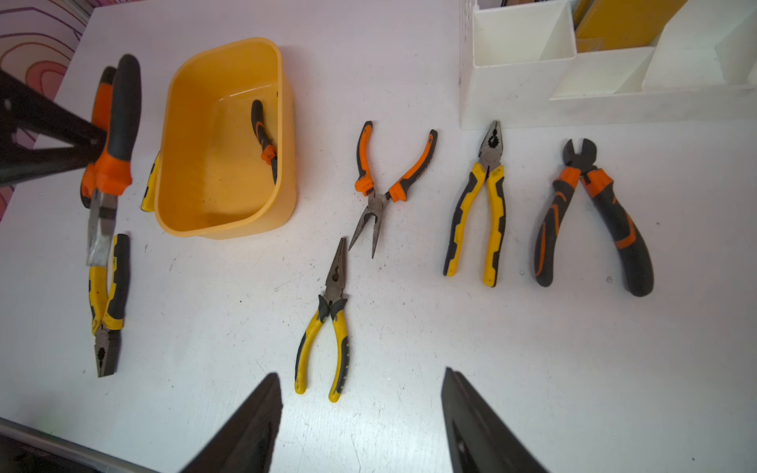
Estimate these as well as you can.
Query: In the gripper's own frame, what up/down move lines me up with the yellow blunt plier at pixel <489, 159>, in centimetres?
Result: up 2.5 cm
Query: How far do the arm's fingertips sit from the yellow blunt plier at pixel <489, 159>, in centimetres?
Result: approx. 28.4 cm
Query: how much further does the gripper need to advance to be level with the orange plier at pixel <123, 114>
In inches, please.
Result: approx. 6.5 in
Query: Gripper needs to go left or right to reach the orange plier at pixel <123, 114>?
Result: left
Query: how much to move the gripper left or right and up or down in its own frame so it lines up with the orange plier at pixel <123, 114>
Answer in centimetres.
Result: left 19.8 cm, then up 7.4 cm
